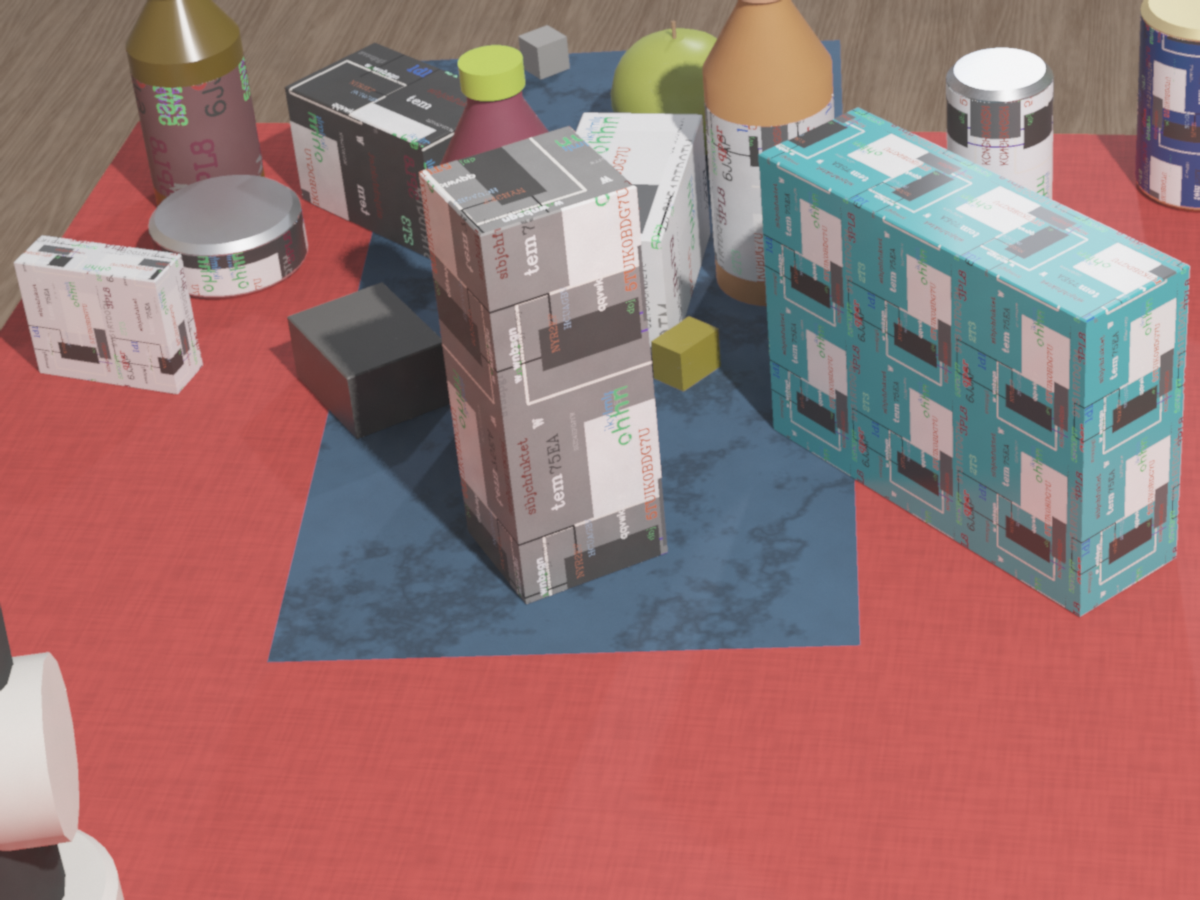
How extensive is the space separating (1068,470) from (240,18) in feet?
7.97

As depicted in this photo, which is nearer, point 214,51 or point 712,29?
point 214,51

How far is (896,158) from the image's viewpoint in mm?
1256

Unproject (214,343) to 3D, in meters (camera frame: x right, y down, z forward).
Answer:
(-0.207, -0.057, 1.472)

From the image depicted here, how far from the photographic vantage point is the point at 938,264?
1.20 m

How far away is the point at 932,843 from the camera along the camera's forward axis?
3.643 feet

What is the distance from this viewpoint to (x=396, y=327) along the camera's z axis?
4.584 ft

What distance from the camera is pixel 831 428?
4.322 feet

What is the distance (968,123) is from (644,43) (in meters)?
0.27

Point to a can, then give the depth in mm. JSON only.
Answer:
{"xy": [232, 234], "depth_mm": 1496}

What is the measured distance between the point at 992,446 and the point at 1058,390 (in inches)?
2.47

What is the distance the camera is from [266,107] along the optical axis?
10.660 feet

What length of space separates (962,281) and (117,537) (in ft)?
1.42

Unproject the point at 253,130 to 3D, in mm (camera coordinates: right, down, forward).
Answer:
(-199, -184, 1576)

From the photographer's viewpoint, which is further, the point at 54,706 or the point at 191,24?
the point at 191,24

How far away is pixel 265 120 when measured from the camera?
126.85 inches

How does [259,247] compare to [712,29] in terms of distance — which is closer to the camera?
[259,247]

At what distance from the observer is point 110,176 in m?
1.64
